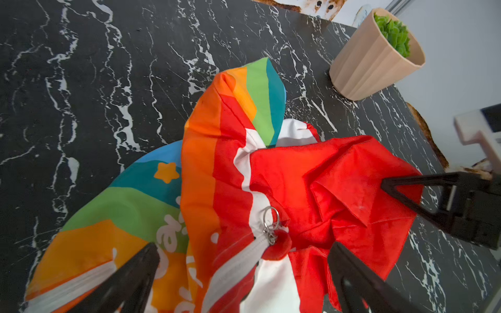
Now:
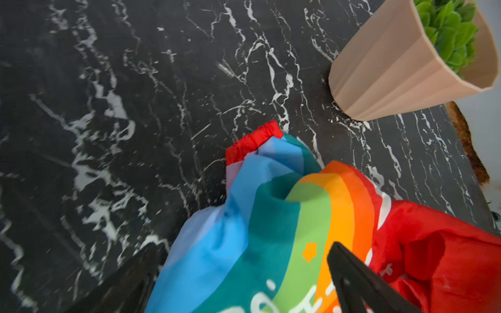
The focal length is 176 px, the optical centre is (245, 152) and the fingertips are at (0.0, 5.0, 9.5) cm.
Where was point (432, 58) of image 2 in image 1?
[386, 45]
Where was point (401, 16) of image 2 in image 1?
[369, 27]
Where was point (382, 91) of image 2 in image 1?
[363, 70]
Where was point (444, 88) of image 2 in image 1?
[395, 64]
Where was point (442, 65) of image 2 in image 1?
[391, 49]
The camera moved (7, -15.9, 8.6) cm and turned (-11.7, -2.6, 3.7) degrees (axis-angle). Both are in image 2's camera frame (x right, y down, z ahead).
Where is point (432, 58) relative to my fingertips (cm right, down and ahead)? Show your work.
Match in image 1: (386, 45)
Lens distortion: small, but non-square pixels can throw off triangulation
Depth ≈ 14.8 cm
Right of the camera ≈ 15.8 cm
Down from the camera ≈ -7.5 cm
Offset = (right, down, depth) - fingertips = (15.8, -7.5, 14.8) - (0.0, 5.0, 9.5) = (15.8, -12.5, 5.3) cm
Between the fingers? no
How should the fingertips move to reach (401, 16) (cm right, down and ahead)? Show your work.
Match in image 1: (369, 27)
Lens distortion: small, but non-square pixels can throw off triangulation
Depth ≈ 15.6 cm
Right of the camera ≈ 14.0 cm
Down from the camera ≈ -11.4 cm
Offset = (right, down, depth) - fingertips = (14.0, -11.4, 15.6) - (0.0, 5.0, 9.5) = (14.0, -16.4, 6.1) cm
Between the fingers? no
